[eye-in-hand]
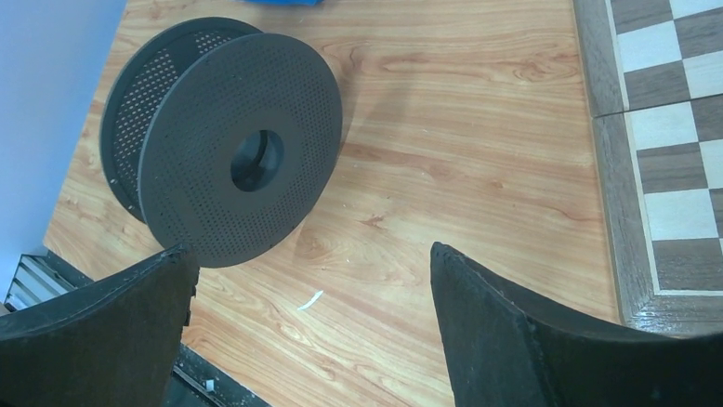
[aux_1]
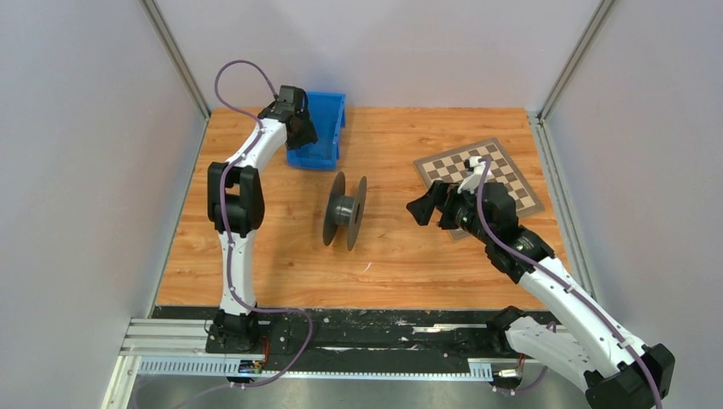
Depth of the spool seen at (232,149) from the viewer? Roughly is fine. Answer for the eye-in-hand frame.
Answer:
about 0.31 metres
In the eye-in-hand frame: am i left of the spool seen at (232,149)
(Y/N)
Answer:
N
